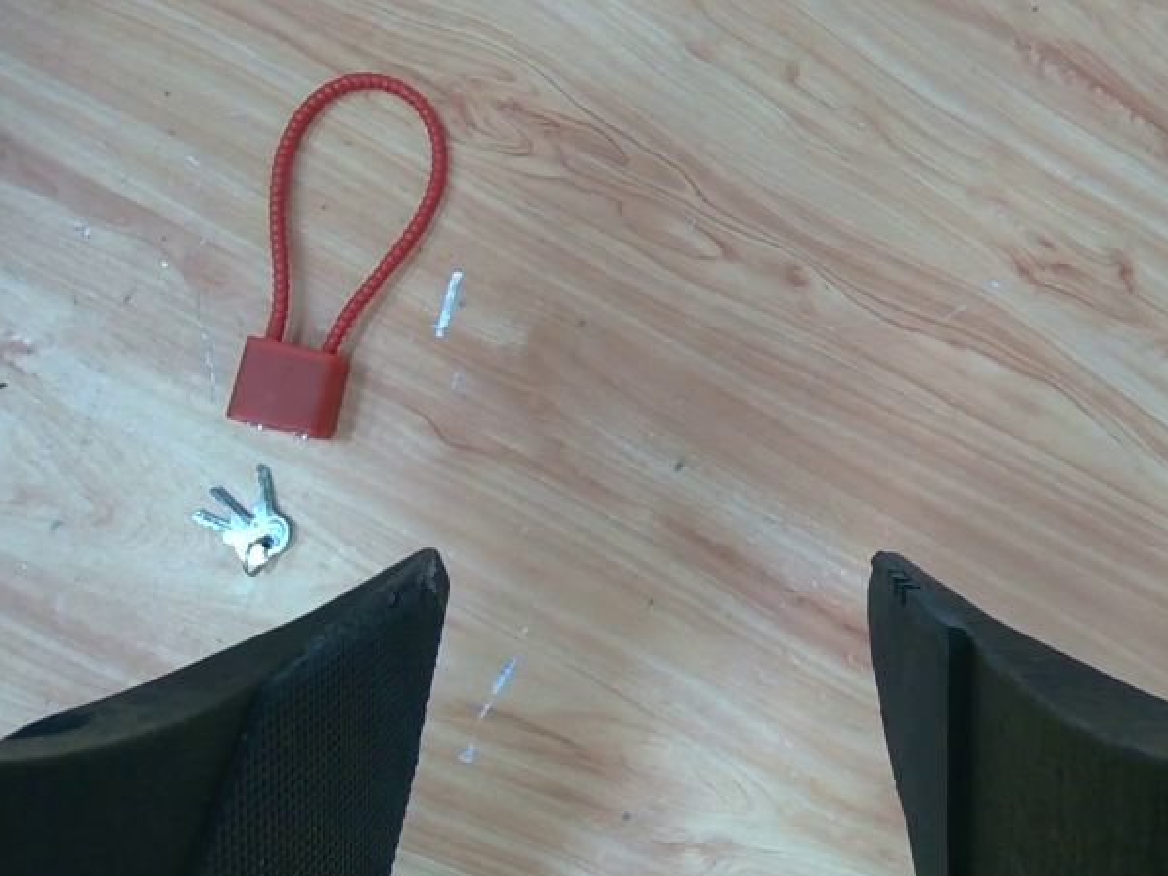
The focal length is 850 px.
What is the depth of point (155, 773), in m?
0.07
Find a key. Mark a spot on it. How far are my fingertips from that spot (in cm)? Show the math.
Where the fingertips would meet: pixel (658, 573), depth ~ 14.9 cm
Key: pixel (253, 526), depth ~ 30.8 cm
Forward = object depth - fingertip depth = 30.8 - 14.9 = 15.9 cm
Right of the fingertips ~ -15.6 cm
Down from the fingertips ~ 0.4 cm
Straight-line distance = sqrt(forward**2 + right**2 + down**2) = sqrt(15.9**2 + (-15.6)**2 + 0.4**2) = 22.3 cm
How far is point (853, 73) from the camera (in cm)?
34.2
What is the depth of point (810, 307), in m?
0.34
